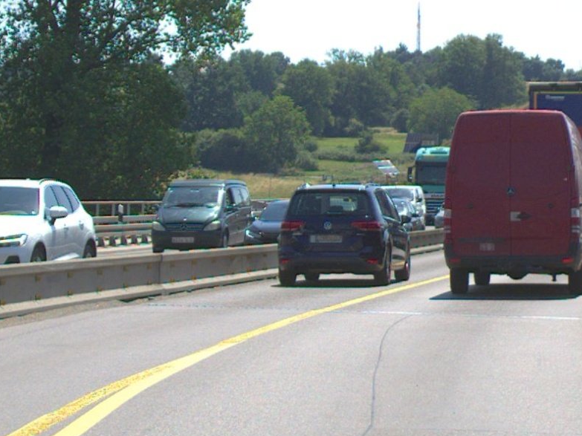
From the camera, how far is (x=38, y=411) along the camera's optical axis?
648 inches

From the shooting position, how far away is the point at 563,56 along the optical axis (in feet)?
191

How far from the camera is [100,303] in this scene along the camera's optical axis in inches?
1204

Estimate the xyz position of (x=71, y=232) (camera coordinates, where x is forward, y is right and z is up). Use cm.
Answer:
(3435, -295, -20)

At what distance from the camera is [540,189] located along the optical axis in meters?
35.2

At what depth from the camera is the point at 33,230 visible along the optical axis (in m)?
34.2

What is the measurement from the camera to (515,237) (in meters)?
35.3

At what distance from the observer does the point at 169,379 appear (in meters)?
19.3

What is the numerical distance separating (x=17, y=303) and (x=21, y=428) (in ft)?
40.4

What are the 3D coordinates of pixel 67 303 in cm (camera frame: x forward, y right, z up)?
(2927, -256, -97)

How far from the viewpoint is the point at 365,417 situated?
1608 centimetres

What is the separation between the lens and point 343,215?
131 ft

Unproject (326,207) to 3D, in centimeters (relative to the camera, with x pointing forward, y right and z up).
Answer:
(3983, 56, 16)
